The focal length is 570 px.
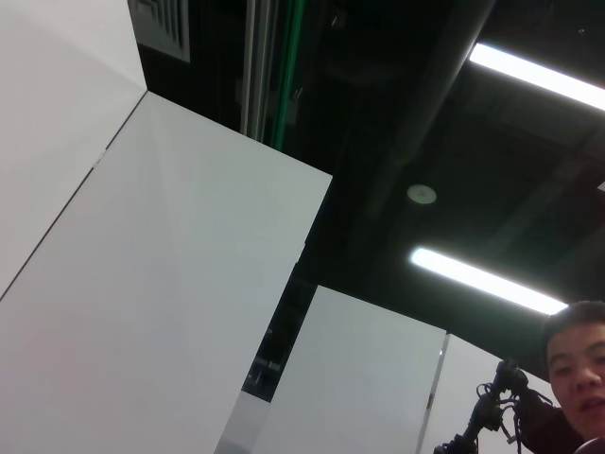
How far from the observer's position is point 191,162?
1.027 metres

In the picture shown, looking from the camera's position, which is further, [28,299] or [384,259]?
[384,259]

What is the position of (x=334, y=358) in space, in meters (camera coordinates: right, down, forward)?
(0.099, 0.339, 1.508)

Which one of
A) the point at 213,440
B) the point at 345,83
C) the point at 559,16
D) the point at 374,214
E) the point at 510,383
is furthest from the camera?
the point at 374,214

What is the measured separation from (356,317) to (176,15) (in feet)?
5.988

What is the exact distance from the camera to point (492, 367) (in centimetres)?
150.9

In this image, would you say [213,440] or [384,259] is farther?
[384,259]

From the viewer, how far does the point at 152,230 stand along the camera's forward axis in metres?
0.957

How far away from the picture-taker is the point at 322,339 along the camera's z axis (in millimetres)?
1534

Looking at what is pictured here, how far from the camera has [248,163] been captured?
3.463 ft

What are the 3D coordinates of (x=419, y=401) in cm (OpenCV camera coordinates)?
(31.0, 43.5, 146.3)

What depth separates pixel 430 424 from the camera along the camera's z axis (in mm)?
1437

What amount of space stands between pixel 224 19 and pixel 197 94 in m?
0.598

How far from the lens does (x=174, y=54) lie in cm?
293.4

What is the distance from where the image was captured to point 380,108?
116.84 inches

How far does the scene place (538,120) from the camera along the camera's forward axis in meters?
2.776

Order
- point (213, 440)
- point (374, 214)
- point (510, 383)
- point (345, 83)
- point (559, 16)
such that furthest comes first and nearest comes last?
point (374, 214) → point (345, 83) → point (559, 16) → point (510, 383) → point (213, 440)

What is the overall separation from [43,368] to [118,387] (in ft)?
0.352

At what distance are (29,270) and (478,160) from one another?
2712mm

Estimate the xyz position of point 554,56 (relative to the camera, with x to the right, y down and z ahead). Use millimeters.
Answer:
(1051, -708, 2371)

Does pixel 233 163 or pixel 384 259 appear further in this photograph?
pixel 384 259

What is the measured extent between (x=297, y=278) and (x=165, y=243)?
13.588ft

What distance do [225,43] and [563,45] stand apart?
4.801 feet
